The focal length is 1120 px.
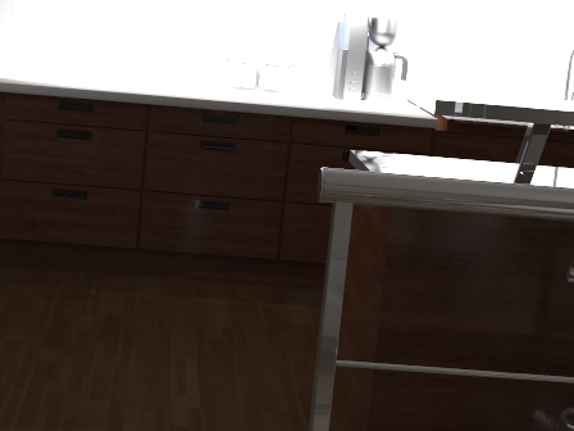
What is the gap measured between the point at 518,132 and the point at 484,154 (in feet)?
0.62

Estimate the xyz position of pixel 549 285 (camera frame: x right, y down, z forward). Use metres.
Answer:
(0.75, 0.19, 3.29)

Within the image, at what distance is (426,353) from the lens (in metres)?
3.30

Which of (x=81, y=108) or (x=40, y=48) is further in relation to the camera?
(x=40, y=48)

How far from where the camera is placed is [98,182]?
479 centimetres

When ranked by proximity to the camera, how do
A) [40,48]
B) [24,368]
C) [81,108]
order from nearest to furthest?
1. [24,368]
2. [81,108]
3. [40,48]

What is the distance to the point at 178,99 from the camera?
15.5ft

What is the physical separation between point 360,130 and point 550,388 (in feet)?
5.90

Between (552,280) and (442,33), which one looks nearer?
(552,280)

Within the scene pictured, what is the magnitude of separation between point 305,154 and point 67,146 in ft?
3.36

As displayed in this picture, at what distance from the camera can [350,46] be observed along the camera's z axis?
17.0 feet

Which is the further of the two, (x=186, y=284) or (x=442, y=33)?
(x=442, y=33)

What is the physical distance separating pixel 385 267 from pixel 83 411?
1017 mm

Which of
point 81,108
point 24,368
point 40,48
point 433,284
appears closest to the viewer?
point 433,284

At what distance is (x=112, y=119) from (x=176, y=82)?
2.05 feet

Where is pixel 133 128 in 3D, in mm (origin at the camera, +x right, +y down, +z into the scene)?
(-655, -370, 4753)

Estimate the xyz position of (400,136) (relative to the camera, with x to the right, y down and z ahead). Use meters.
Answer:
(0.49, -0.34, 4.88)

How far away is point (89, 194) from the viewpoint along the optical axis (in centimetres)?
480

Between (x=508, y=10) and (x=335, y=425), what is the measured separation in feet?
8.76

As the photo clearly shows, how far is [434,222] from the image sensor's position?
3215mm

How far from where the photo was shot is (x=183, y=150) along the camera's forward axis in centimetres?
480

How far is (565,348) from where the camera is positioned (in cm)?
334

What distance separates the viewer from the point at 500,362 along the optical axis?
10.9 ft
